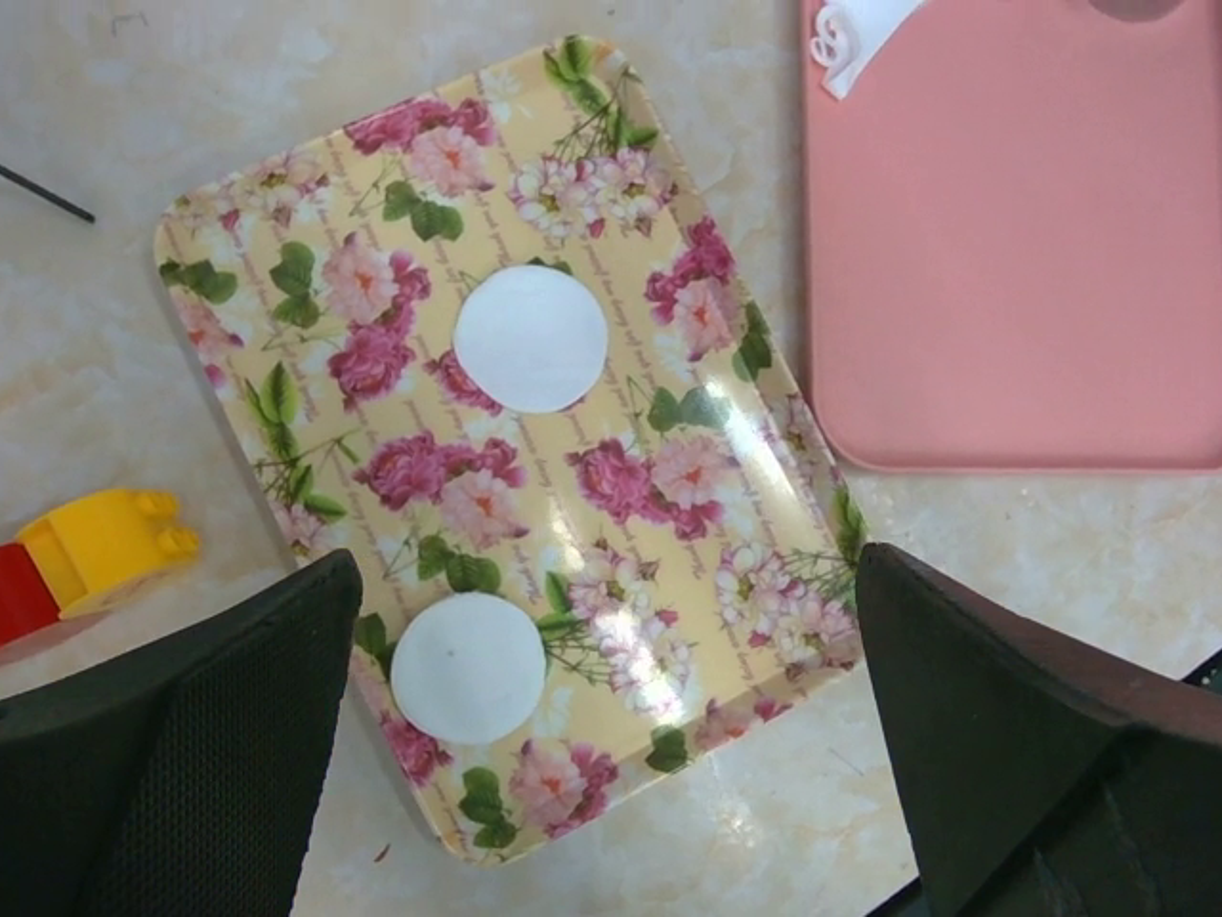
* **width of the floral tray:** 8.5 inches
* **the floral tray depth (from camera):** 13.9 inches
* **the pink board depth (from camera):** 15.1 inches
